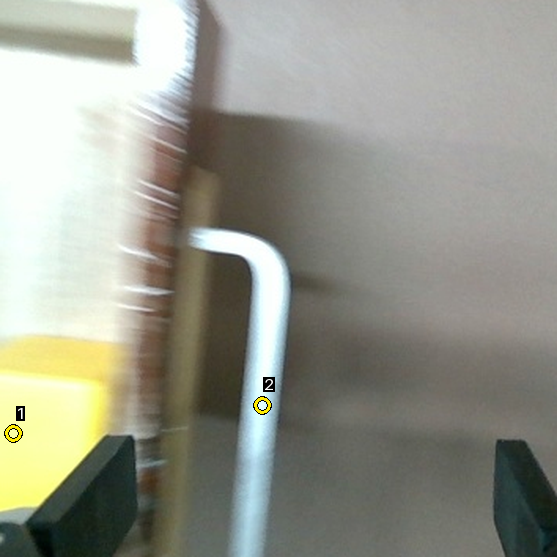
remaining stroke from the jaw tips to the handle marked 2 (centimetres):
7.5
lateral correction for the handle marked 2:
left
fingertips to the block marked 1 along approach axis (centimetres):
3.2
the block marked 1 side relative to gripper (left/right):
left
